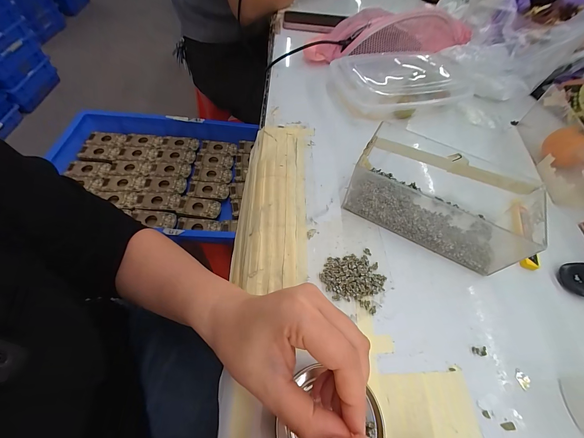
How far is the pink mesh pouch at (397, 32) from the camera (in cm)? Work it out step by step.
Edges: (303, 50), (471, 33)
Real size ≈ 32.2 cm
Apparent size = √((471 − 303)² + (50 − 33)²) = 169 px
Focal length ≈ 260 px
Distance = focal length × real size / apparent size = 260 × 32.2 / 169 = 49.5 cm
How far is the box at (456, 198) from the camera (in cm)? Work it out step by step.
Edges: (357, 160), (546, 247)
Real size ≈ 23.5 cm
Apparent size = √((546 − 357)² + (247 − 160)²) = 208 px
Distance = focal length × real size / apparent size = 260 × 23.5 / 208 = 29.4 cm
